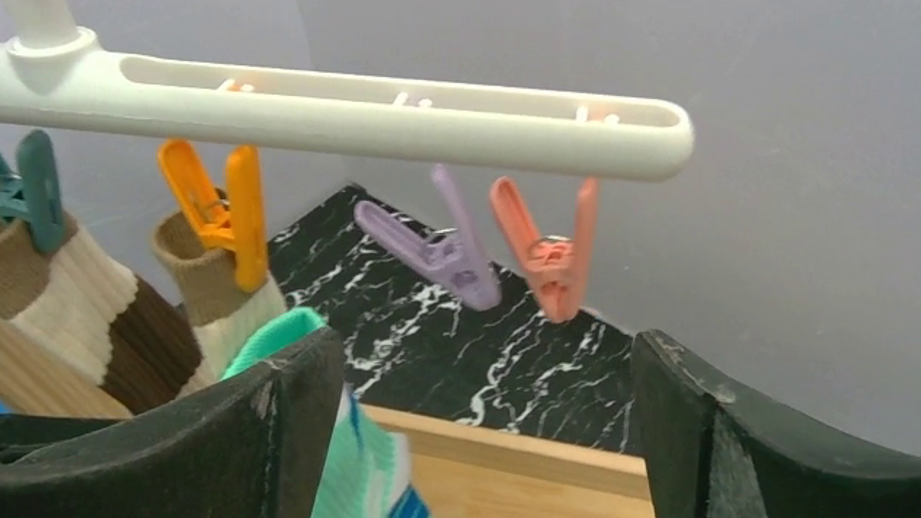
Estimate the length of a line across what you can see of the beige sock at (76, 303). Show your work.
True size ~ 4.6 cm
Endpoints: (44, 346), (111, 259)
Size in pixels = sqrt((111 - 44)**2 + (346 - 259)**2) = 110 px
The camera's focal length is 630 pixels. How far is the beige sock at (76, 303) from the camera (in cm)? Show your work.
Distance from the camera = focal length * true size / size in pixels = 630 * 4.6 / 110 = 26.3 cm
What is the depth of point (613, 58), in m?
0.531
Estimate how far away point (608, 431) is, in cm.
63.1
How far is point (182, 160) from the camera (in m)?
0.211
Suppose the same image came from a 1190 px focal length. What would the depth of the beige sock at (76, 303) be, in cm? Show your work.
Distance from the camera = focal length * true size / size in pixels = 1190 * 4.6 / 110 = 49.8 cm
